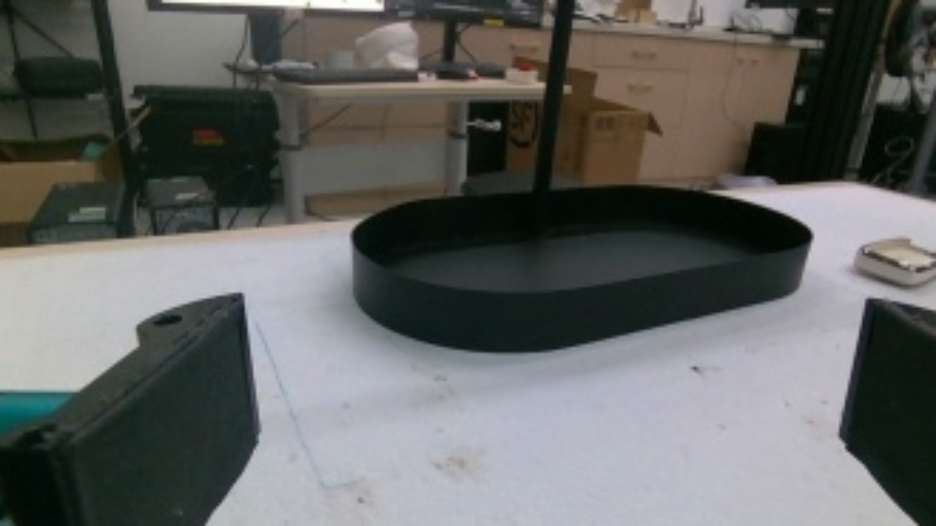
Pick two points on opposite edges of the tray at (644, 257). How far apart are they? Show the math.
Real size ~ 25.6 cm
Edges: (353, 285), (807, 251)
Size in the image = sqrt((807 - 353)**2 + (285 - 251)**2) = 455 px
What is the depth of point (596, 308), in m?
0.290
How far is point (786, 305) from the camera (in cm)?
35.3
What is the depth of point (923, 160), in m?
3.238
